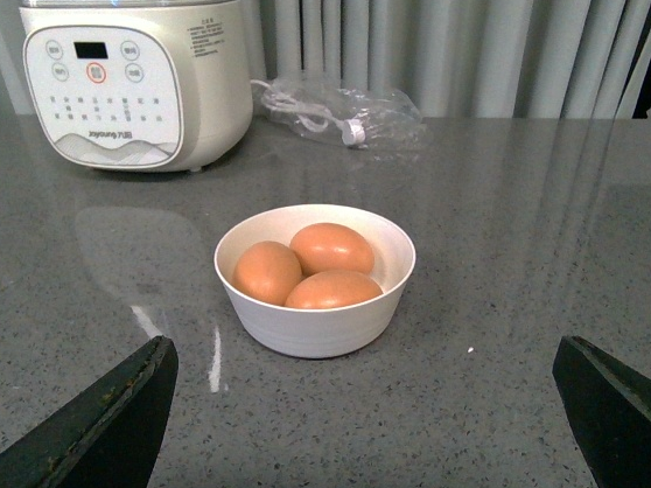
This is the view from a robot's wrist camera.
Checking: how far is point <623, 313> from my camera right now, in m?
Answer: Around 0.299 metres.
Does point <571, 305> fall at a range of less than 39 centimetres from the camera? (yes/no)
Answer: Yes.
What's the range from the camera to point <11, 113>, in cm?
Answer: Somewhere near 75.9 centimetres.
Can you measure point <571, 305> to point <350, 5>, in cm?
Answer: They're about 50.1 centimetres apart.
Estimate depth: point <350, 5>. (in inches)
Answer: I'd say 24.7 inches.
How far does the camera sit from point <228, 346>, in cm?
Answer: Around 27.5 centimetres.
